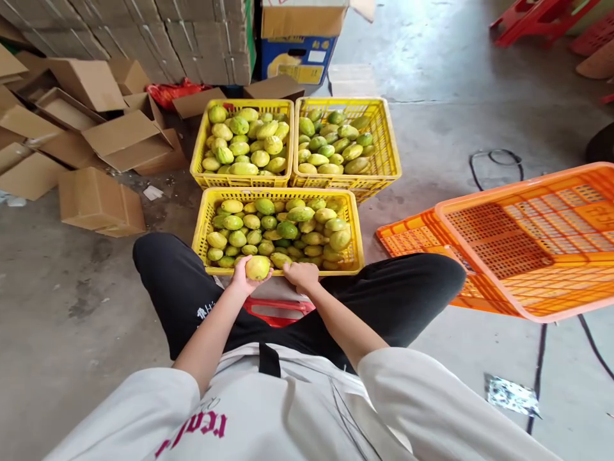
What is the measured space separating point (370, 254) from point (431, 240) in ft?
0.769

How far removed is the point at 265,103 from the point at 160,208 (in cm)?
74.1

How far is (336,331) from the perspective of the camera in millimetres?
362

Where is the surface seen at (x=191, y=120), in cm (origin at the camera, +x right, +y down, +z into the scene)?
(-57.9, -74.1, 89.2)

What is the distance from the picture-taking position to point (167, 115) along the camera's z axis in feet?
3.011

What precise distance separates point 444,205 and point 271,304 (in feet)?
2.099

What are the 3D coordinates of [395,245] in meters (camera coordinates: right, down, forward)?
(0.313, 0.077, 0.872)

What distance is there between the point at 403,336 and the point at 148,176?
1160mm

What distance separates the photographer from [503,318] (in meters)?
0.966

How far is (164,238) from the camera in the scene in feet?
1.196

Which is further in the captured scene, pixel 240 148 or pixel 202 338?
pixel 240 148

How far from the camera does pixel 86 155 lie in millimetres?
692

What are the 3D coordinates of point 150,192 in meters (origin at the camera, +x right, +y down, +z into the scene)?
(-0.740, -0.246, 0.791)

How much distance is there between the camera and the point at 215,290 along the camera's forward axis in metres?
0.389

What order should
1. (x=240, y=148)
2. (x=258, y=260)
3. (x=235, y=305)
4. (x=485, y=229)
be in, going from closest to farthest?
(x=235, y=305), (x=258, y=260), (x=240, y=148), (x=485, y=229)

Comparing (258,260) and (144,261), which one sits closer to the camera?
(144,261)

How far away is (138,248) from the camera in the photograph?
332 millimetres

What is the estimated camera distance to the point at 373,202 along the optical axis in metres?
0.989

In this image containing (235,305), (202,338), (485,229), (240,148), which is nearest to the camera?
(202,338)

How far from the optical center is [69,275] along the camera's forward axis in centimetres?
63.9

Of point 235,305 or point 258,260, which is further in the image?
point 258,260

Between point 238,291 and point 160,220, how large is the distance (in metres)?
0.677

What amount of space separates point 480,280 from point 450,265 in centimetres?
29.1
